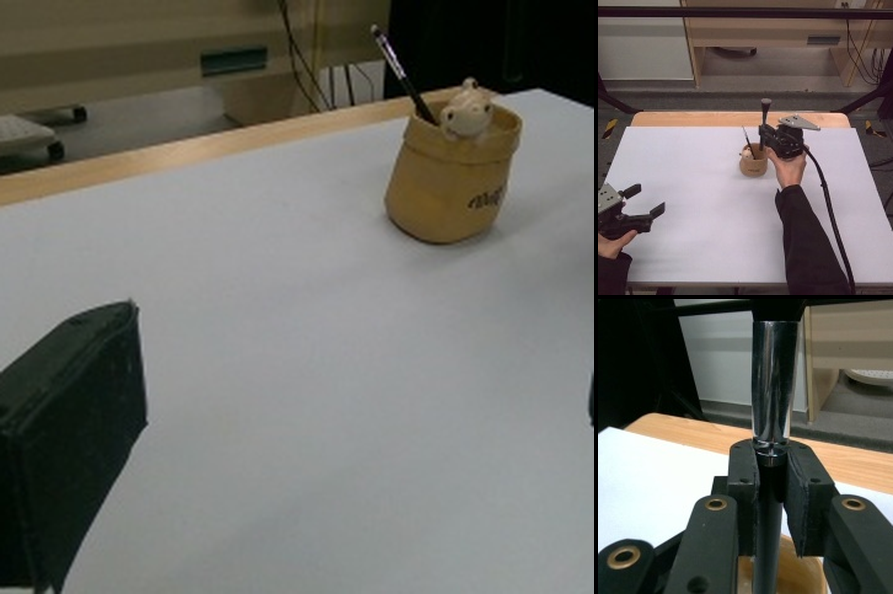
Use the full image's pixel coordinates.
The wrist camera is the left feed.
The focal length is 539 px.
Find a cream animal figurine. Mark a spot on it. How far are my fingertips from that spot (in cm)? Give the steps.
Where the fingertips would meet: pixel (358, 332), depth ≈ 11.4 cm
Cream animal figurine: pixel (469, 109), depth ≈ 31.0 cm
Ahead = object depth - fingertip depth = 31.0 - 11.4 = 19.6 cm
Right of the fingertips ≈ 8.1 cm
Down from the fingertips ≈ -11.6 cm
Distance = sqrt(ahead^2 + right^2 + down^2) = sqrt(19.6^2 + 8.1^2 + (-11.6)^2) = 24.2 cm
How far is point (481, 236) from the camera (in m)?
0.385
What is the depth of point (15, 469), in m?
0.060
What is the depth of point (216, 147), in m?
0.523
